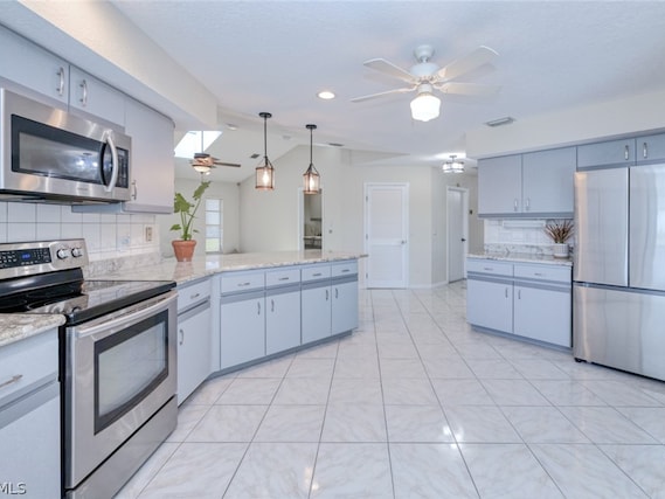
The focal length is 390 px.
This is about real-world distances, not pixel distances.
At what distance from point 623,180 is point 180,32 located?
3.41 meters

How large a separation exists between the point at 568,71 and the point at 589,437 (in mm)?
2431

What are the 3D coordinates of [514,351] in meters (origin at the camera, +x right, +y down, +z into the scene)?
(1.73, 0.97, 3.78)

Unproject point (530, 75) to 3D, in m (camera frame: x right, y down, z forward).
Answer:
(1.45, -1.29, 2.92)

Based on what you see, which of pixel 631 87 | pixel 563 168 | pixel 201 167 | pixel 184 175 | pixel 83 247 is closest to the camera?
pixel 83 247

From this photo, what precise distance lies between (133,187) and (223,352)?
54.7 inches

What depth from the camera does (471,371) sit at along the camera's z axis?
10.6ft

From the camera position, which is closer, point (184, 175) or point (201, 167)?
point (201, 167)

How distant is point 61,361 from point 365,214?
6.24 meters

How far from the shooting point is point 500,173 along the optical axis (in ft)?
14.7

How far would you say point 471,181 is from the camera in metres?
8.48

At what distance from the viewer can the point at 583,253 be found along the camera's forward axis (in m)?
3.45

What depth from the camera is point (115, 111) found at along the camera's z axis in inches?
87.9

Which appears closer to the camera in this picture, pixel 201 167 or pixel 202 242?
pixel 201 167

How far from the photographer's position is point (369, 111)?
3780 mm

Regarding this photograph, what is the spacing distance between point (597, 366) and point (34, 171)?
4.18 meters

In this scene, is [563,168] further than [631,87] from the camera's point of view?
Yes

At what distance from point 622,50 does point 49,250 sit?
359 centimetres

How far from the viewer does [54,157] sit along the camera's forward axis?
1688 mm

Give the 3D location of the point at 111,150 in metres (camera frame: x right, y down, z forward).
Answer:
(-1.17, -0.53, 2.01)

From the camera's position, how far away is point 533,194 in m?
4.21

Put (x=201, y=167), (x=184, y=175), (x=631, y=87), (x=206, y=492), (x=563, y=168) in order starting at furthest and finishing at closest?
(x=184, y=175)
(x=201, y=167)
(x=563, y=168)
(x=631, y=87)
(x=206, y=492)

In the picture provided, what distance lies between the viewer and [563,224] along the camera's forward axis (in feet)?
14.1
